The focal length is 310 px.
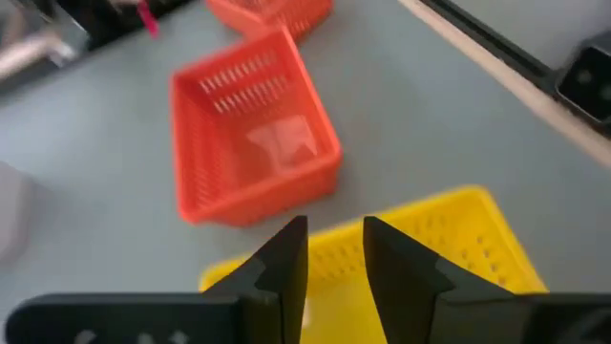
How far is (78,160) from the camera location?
1.147 feet

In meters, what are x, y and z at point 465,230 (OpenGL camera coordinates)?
(0.091, -0.032, -0.177)

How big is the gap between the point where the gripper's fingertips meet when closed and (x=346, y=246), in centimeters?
7.2

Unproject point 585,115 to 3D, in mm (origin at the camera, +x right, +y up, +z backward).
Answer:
(195, 42, -215)

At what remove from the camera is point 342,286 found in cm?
20.9

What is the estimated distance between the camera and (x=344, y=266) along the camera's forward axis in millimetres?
196

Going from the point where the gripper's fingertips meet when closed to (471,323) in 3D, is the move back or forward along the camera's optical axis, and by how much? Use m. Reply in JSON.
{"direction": "back", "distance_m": 0.063}

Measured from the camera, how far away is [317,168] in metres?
0.194

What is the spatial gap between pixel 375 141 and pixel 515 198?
0.108 metres

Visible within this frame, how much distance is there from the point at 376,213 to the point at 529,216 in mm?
99

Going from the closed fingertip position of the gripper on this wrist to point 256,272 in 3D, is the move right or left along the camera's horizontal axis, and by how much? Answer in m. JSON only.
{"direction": "left", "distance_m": 0.021}

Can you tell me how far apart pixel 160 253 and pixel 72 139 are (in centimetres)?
22.3

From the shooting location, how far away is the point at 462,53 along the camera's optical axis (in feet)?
0.913

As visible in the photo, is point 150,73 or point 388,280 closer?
point 388,280

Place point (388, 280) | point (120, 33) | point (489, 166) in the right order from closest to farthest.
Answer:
point (388, 280)
point (489, 166)
point (120, 33)

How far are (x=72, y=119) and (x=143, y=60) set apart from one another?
0.117 metres

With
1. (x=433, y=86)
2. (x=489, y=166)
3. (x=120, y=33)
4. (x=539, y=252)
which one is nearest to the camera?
(x=539, y=252)

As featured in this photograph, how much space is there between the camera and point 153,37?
0.427m

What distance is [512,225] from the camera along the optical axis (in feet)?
0.666

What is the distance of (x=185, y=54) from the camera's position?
1.274ft

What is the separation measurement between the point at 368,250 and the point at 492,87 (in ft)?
0.747

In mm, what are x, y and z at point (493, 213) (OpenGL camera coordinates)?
(91, -19, -150)

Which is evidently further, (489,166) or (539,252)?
(489,166)

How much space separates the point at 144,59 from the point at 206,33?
0.092 meters

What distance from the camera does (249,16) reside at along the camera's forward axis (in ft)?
0.978

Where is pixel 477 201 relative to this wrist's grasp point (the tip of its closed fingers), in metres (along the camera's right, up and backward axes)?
(0.077, 0.006, -0.048)
